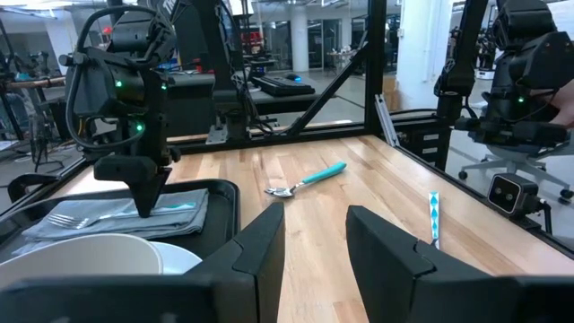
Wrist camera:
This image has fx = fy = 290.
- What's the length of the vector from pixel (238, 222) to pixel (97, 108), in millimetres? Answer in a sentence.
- In the real scene, pixel (238, 222) and pixel (97, 108) are separated by 221 mm, point to point.
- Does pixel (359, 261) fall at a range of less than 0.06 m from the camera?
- Nope
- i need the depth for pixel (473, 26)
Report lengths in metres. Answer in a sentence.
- The camera is separated from pixel (473, 26) by 0.688 m.
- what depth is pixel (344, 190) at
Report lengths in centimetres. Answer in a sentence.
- The estimated depth of pixel (344, 190) from the camera is 50.6 cm.
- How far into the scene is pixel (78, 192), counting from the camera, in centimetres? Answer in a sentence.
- Relative to the camera, pixel (78, 192) sits at a depth of 53.8 cm.
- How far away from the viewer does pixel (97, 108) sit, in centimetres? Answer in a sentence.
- Pixel (97, 108) has a depth from the camera of 32.0 cm.
